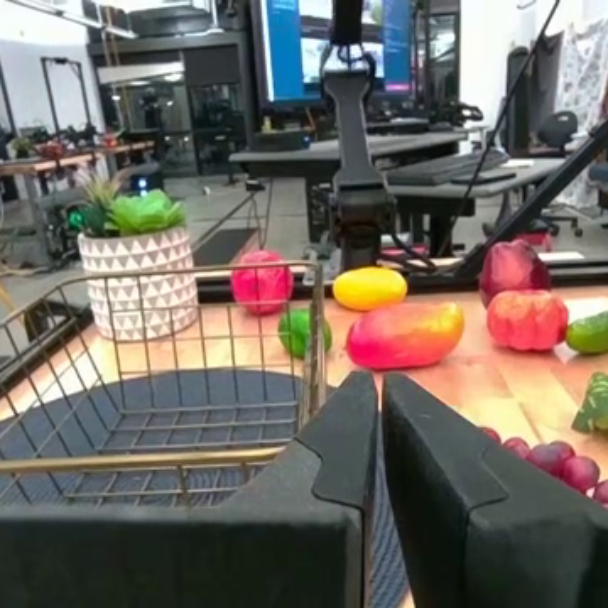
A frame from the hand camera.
[request] Compute the x-y correction (gripper frame, no approach) needed to point the gripper at the basket near column 105, row 423. I need it in centimetres. Number only. Count left and up as positive.
[reply] (20.2, -19.9)
[request] Determine the axial distance between the fingertips and the basket near column 105, row 423. I need it in centimetres. Number only.
[reply] 31.3
